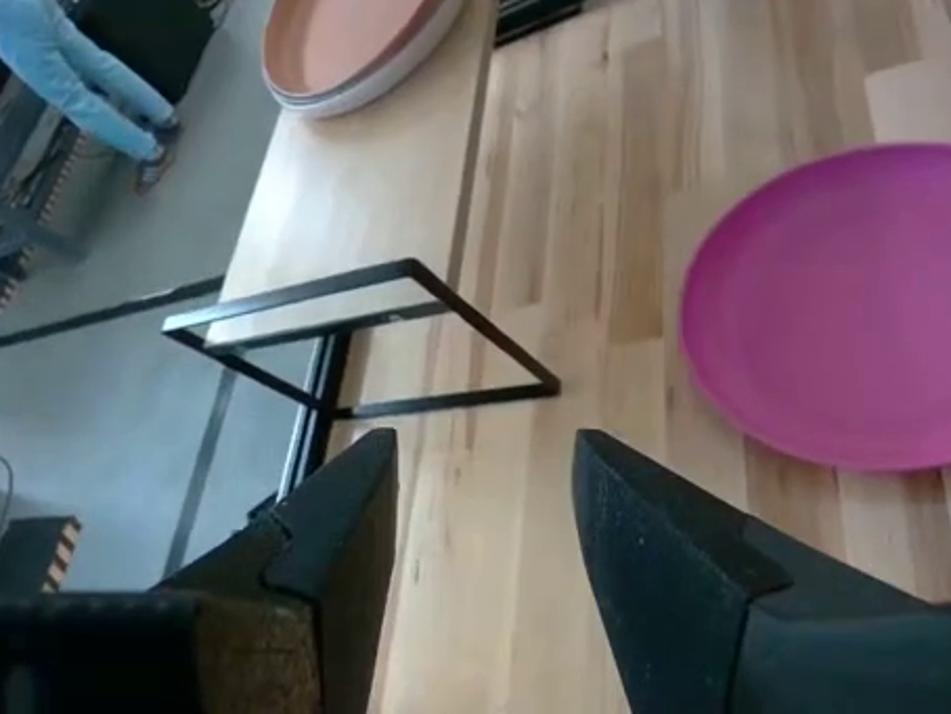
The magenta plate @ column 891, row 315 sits 0.354 meters from the gripper's fingertips.
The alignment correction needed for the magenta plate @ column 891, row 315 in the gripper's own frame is 0.240 meters to the right and 0.055 meters down.
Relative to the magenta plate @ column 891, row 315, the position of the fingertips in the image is lower.
